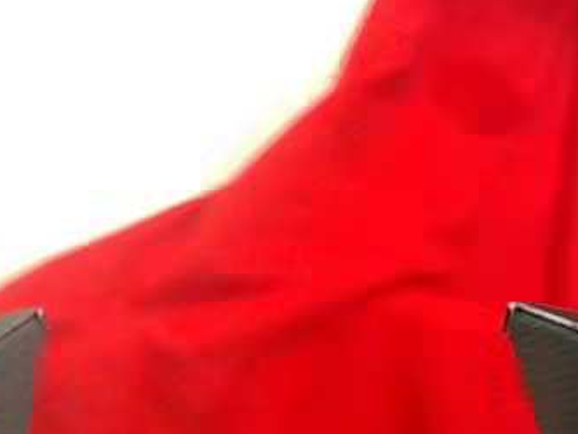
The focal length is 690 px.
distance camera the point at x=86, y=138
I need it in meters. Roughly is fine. Roughly 0.22 meters from the viewpoint.
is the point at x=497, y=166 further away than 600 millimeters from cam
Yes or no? No
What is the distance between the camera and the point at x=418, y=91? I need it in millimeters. That's 266 millimeters.
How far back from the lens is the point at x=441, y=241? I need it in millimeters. Somewhere near 215 millimeters.
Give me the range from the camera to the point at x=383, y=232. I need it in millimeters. I'd say 212 millimeters.
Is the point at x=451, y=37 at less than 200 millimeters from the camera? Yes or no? No
